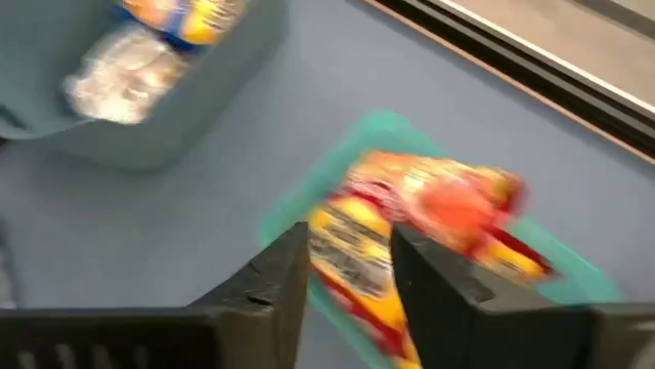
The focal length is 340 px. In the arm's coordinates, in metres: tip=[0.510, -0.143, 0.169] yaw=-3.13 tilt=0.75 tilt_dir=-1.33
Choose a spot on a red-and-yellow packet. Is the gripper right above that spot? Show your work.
Red-and-yellow packet: pixel (353, 251)
Where the gripper would land: (376, 269)
Gap right in the image: about -0.012 m
Gap up in the image: about 0.010 m
Image right, in the arm's axes = (cos(yaw), sin(yaw)) = (cos(-3.13), sin(-3.13)) = (-1.000, -0.012)
Image up, in the arm's axes = (-sin(yaw), cos(yaw)) = (0.012, -1.000)
Move = gap right * image right + gap up * image up = -0.012 * (-1.000, -0.012) + 0.010 * (0.012, -1.000) = (0.012, -0.010) m
New position = tip + move = (0.510, -0.143) + (0.012, -0.010) = (0.522, -0.153) m
Length of the move = sqrt(0.012^2 + (-0.010)^2) = 0.016 m
Lined up (within 0.02 m)? 0.016 < 0.02, so yes
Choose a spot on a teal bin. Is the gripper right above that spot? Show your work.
Teal bin: pixel (384, 133)
Where the gripper would land: (376, 269)
Gap right in the image: about 0.008 m
Gap up in the image: about 0.096 m
Image right, in the arm's axes = (cos(yaw), sin(yaw)) = (cos(-3.13), sin(-3.13)) = (-1.000, -0.012)
Image up, in the arm's axes = (-sin(yaw), cos(yaw)) = (0.012, -1.000)
Move = gap right * image right + gap up * image up = 0.008 * (-1.000, -0.012) + 0.096 * (0.012, -1.000) = (-0.007, -0.096) m
New position = tip + move = (0.510, -0.143) + (-0.007, -0.096) = (0.503, -0.239) m
Length of the move = sqrt((-0.007)^2 + (-0.096)^2) = 0.096 m
Lined up (within 0.02 m)? 0.096 >= 0.02, so no
